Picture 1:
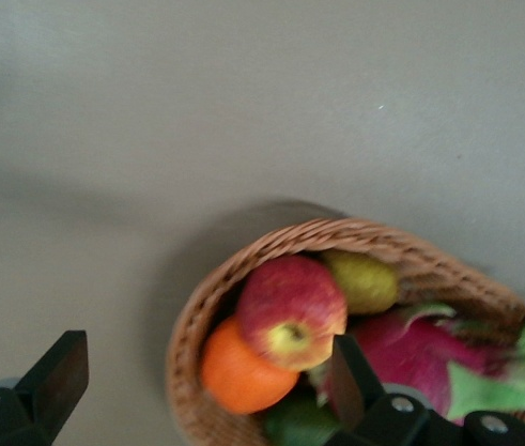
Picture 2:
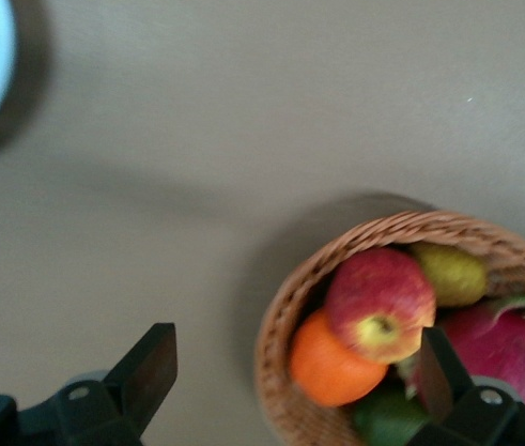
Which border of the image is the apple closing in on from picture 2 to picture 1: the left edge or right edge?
left edge
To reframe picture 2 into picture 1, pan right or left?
right
